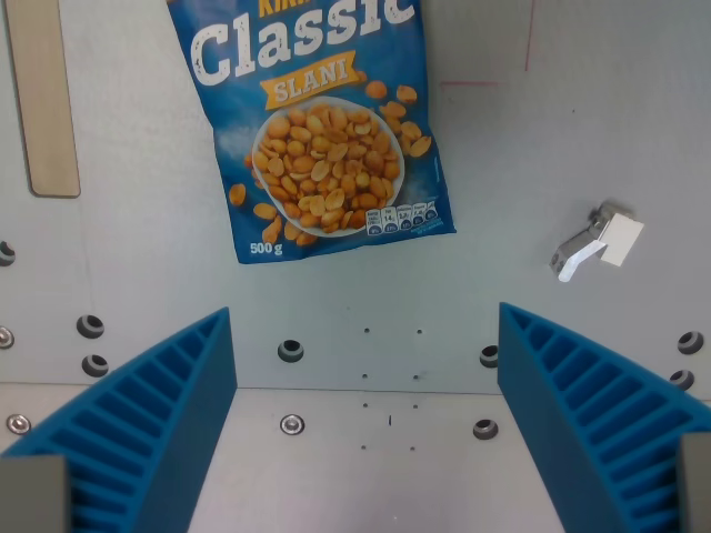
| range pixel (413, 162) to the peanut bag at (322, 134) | 53 millimetres |
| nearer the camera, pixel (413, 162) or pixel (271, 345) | pixel (413, 162) |
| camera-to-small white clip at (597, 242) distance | 406 millimetres |
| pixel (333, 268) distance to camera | 428 millimetres |
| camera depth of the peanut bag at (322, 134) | 363 millimetres |
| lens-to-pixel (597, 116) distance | 393 millimetres |
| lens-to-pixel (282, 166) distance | 377 millimetres |
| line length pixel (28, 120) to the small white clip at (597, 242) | 344 millimetres |
